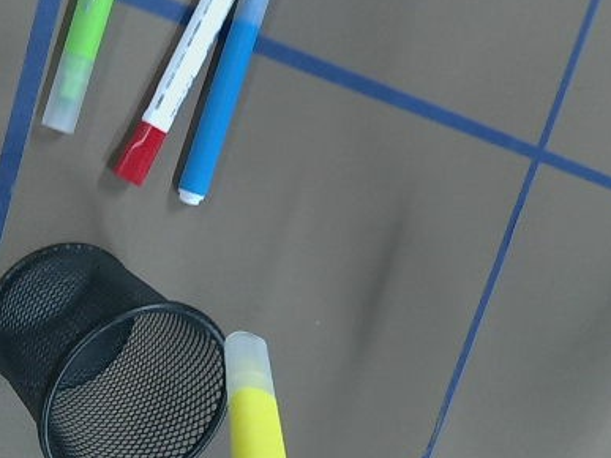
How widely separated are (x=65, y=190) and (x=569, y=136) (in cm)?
41.1

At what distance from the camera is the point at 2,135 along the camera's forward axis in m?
0.33

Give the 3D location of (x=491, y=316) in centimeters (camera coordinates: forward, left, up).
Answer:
(61.0, -14.9, -7.1)

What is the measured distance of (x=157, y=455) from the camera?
13.12 inches

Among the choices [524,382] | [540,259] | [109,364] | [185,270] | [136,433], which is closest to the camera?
[136,433]

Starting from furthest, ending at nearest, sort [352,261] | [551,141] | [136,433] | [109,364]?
[551,141] > [352,261] > [109,364] > [136,433]

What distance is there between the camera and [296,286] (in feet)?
1.54

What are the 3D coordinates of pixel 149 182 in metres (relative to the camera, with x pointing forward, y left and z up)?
(0.383, 0.083, 0.025)

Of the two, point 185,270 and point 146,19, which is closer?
point 146,19

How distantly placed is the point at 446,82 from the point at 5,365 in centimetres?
33.0

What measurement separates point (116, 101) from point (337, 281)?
0.657ft

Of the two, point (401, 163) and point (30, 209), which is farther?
point (401, 163)

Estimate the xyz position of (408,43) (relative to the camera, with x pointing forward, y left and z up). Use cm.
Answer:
(46.8, -6.3, 11.5)

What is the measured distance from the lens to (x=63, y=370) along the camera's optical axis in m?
0.28

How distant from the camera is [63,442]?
0.32 meters

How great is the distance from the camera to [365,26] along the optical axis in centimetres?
44.4

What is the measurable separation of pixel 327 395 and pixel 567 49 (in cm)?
31.0

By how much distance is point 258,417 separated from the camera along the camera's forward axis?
20.8 centimetres

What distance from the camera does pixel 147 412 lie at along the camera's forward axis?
34.7 centimetres

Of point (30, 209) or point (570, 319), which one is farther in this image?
point (570, 319)

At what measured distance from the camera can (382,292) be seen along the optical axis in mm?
521

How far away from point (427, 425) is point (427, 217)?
0.18 meters
